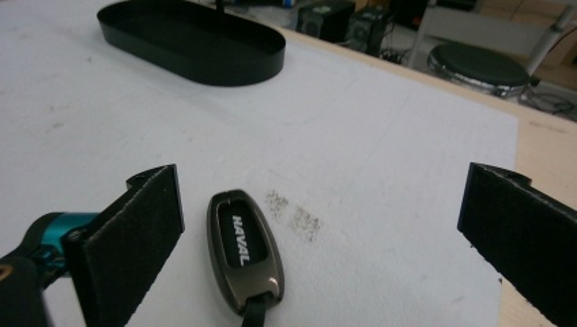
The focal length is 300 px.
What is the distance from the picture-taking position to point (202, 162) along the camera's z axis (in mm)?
258

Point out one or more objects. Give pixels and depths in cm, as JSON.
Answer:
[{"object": "dark grey oval key fob", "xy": [244, 258], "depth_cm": 17.9}]

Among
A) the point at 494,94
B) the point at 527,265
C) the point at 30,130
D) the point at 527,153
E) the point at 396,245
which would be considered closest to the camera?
the point at 527,265

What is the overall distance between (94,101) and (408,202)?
1.076 ft

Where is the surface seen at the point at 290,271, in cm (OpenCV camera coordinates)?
(0.1, 7.0, 19.1)

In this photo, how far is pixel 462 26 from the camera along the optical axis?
1561 mm

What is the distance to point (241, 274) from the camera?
17.0 cm

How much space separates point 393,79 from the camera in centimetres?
40.4

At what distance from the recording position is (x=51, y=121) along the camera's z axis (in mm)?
282

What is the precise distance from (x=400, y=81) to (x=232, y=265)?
34.2 cm

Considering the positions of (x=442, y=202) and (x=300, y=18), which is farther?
(x=300, y=18)

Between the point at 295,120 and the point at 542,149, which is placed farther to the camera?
the point at 542,149

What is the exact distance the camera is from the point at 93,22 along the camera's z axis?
18.52 inches

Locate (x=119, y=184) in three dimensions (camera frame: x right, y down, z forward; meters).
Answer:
(-0.134, 0.017, 0.233)

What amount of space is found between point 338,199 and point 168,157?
15.1 cm

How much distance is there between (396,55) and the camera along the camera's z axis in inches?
79.71

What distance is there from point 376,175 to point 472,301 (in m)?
0.116

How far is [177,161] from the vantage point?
257 millimetres
